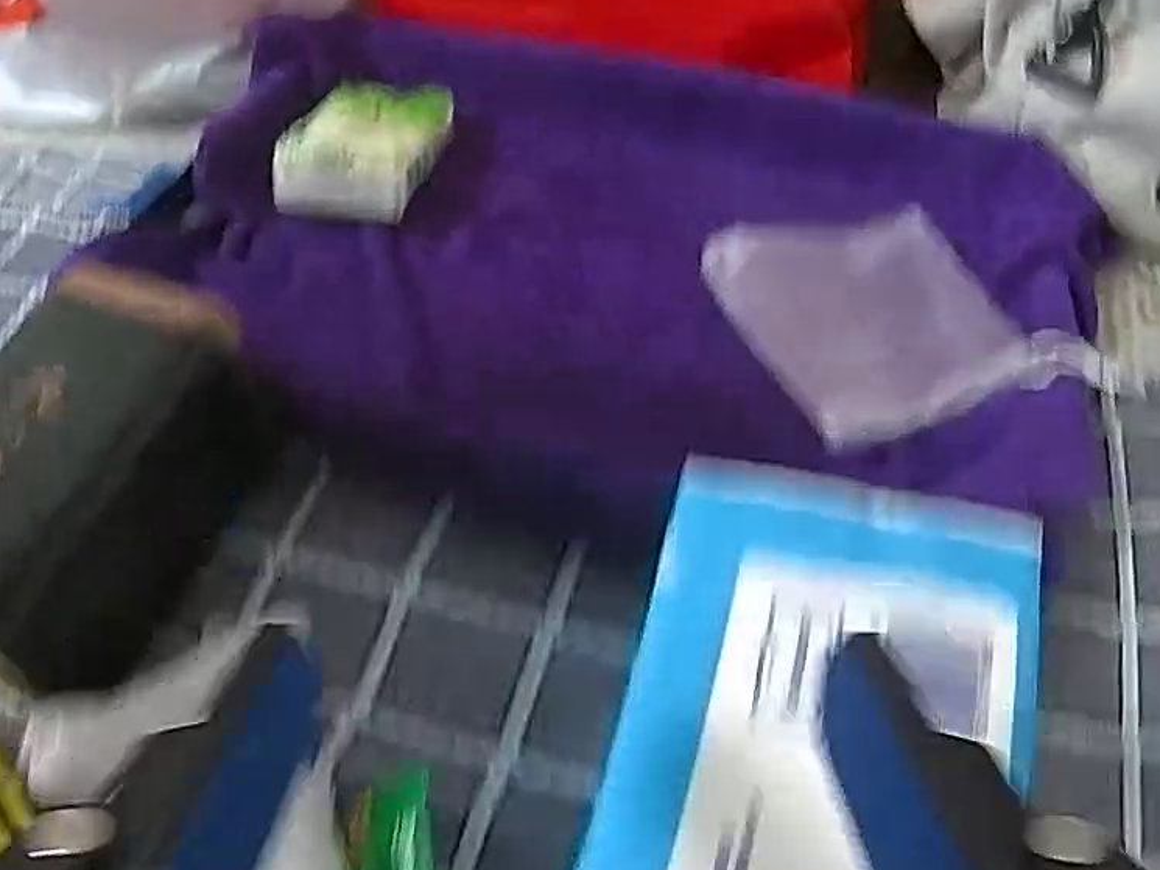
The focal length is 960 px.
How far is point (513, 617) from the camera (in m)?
0.260
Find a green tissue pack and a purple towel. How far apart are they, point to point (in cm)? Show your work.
Green tissue pack: pixel (365, 148), depth ≈ 34.5 cm
Purple towel: pixel (626, 257), depth ≈ 34.9 cm
Difference across the image ≈ 10.6 cm
Depth difference = 34.9 − 34.5 = 0.4 cm
Distance = √(difference across the image² + depth difference²) = √(10.6² + 0.4²) = 10.6 cm
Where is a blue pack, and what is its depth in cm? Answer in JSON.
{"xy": [797, 836], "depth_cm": 16.3}
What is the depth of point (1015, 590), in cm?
19.3
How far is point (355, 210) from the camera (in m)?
0.357
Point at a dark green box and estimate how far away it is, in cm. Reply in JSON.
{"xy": [50, 459], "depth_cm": 22.6}
